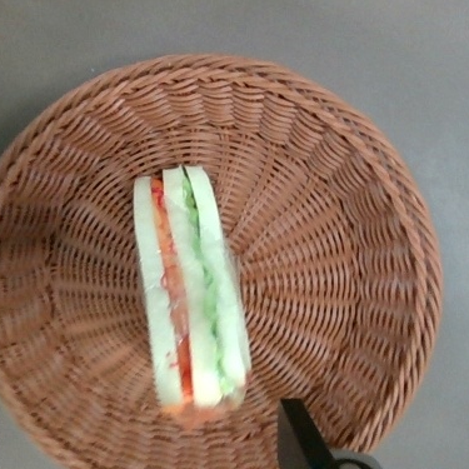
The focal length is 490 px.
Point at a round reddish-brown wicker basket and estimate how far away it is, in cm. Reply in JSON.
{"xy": [354, 262], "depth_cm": 33.2}
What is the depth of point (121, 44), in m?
0.33
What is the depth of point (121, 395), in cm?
35.7
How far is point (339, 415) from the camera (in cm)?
32.1
